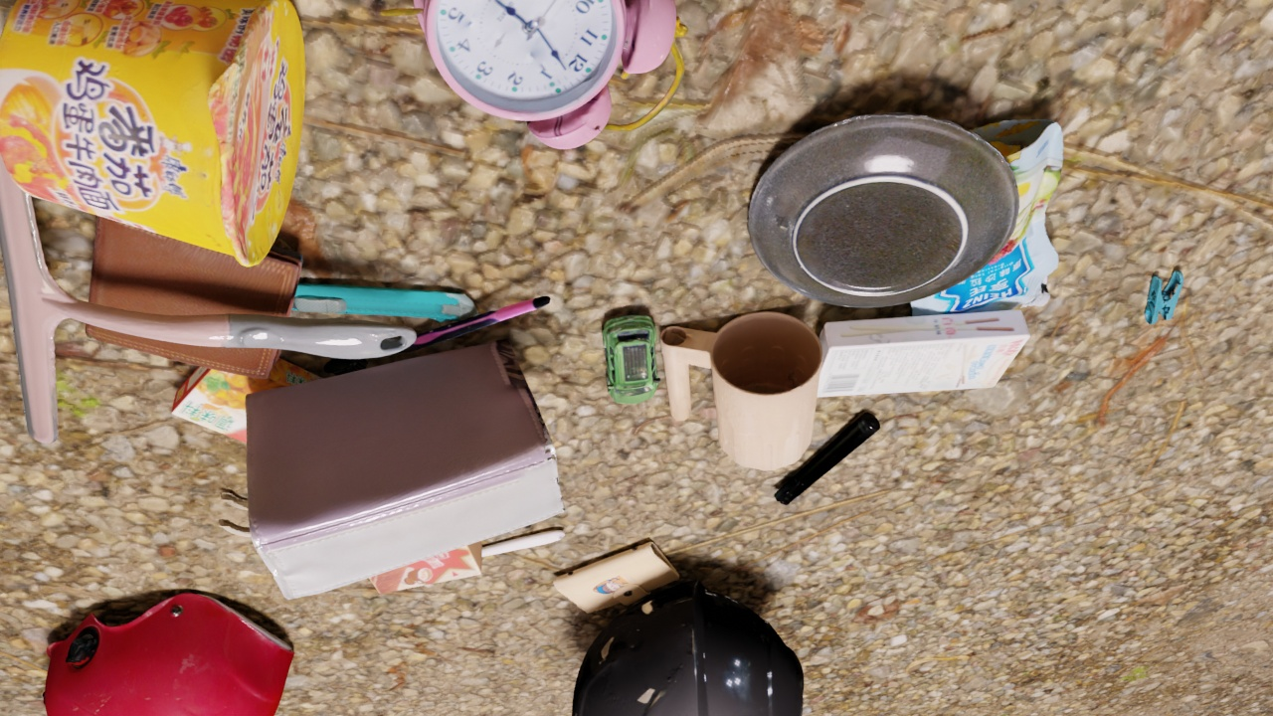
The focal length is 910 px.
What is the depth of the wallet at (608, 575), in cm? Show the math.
Edges: (565, 598), (668, 559)
True size: about 11.7 cm
Apparent size = sqrt((668 - 565)^2 + (598 - 559)^2) = 110 px
Distance from the camera = focal length * true size / apparent size = 910 * 11.7 / 110 = 96.8 cm
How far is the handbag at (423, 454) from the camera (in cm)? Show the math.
Edges: (248, 507), (550, 438)
True size: about 21.9 cm
Apparent size = sqrt((550 - 248)^2 + (507 - 438)^2) = 310 px
Distance from the camera = focal length * true size / apparent size = 910 * 21.9 / 310 = 64.3 cm
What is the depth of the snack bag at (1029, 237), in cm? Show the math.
Edges: (988, 124), (988, 309)
True size: about 13.5 cm
Apparent size = 309 - 124 = 185 px
Distance from the camera = focal length * true size / apparent size = 910 * 13.5 / 185 = 66.4 cm
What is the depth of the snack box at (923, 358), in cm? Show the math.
Edges: (822, 352), (1029, 338)
True size: about 16.6 cm
Apparent size = sqrt((1029 - 822)^2 + (352 - 338)^2) = 207 px
Distance from the camera = focal length * true size / apparent size = 910 * 16.6 / 207 = 73.0 cm
